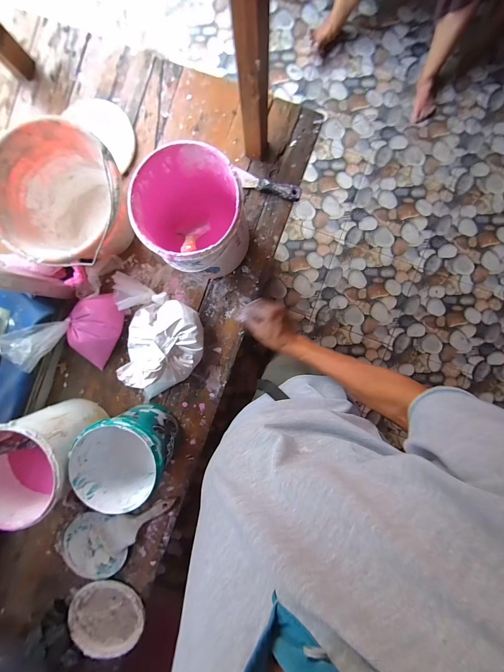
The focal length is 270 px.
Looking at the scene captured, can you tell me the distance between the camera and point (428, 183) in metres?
1.304

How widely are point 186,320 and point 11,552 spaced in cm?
74.1

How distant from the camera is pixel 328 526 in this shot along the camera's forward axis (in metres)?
0.217

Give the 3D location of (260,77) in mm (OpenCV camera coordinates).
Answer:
(13, -397, 413)

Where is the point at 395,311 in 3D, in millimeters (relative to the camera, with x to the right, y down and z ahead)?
(713, -122, 1332)

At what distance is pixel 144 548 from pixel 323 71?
2032 mm

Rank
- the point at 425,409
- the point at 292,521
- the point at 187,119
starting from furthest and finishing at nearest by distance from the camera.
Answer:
the point at 187,119, the point at 425,409, the point at 292,521

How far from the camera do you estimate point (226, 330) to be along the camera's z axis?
0.628m

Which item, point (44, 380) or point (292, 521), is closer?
point (292, 521)

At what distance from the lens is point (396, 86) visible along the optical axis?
4.222ft

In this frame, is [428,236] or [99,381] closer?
[99,381]

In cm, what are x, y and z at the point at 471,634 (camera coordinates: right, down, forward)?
(10.6, 14.4, 12.9)

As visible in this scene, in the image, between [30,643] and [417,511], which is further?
[30,643]

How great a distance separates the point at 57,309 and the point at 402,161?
5.167ft

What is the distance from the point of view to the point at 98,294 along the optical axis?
1.959 ft

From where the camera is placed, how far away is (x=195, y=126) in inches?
24.07

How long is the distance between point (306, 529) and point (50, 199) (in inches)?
29.80

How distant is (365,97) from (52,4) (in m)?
1.601

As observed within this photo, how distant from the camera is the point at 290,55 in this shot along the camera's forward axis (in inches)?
52.71

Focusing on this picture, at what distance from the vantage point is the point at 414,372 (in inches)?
52.87

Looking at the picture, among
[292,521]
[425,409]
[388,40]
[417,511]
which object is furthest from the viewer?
[388,40]

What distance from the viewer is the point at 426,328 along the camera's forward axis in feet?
4.355

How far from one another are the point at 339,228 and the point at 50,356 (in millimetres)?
1283
